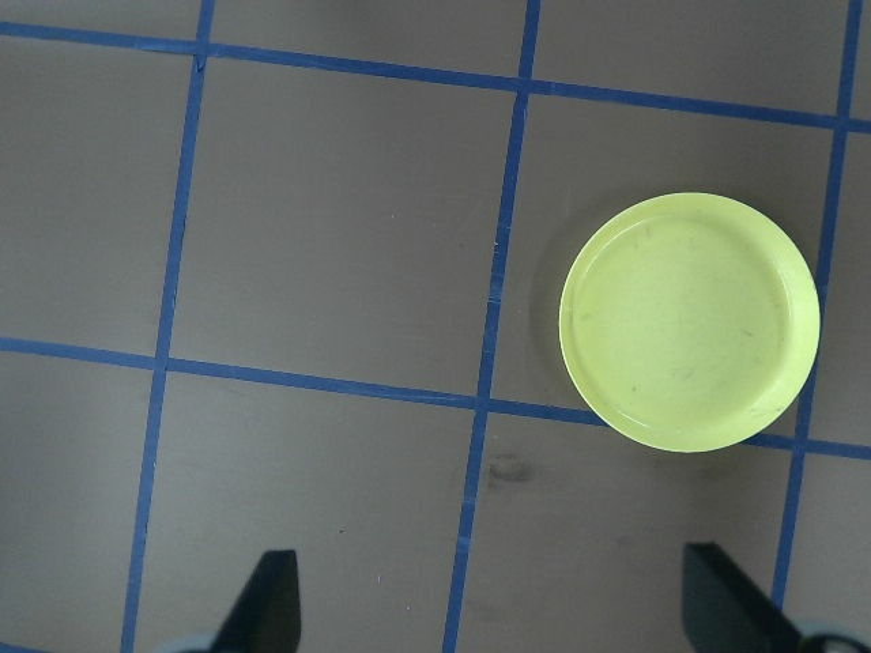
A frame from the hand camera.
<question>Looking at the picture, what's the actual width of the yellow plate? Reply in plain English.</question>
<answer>To fit around the yellow plate, the fingers should spread 184 mm.</answer>
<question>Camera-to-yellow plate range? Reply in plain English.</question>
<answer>The yellow plate has a depth from the camera of 462 mm.</answer>
